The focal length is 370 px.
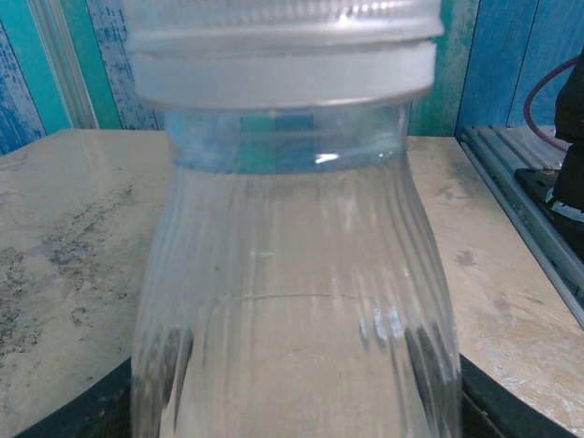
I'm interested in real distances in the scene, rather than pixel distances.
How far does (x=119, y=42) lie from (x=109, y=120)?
156mm

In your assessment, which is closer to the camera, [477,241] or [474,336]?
[474,336]

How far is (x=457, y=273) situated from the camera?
0.297m

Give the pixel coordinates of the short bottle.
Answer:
(292, 303)

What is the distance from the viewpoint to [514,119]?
2.019 feet

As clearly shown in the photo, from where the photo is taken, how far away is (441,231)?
349 millimetres

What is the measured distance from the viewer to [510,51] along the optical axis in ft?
1.846

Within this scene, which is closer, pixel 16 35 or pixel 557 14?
pixel 557 14

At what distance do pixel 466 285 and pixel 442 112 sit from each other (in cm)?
43.4

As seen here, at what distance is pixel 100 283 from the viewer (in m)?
0.301

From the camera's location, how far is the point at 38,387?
0.218 m

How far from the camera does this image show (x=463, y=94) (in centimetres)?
60.5

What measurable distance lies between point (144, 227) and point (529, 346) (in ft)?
1.125

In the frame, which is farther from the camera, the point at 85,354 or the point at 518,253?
the point at 518,253

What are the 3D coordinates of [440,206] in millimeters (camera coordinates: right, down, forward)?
(160, -14, 393)

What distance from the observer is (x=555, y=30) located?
0.541m

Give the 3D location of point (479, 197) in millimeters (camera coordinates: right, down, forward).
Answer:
(211, -25, 407)
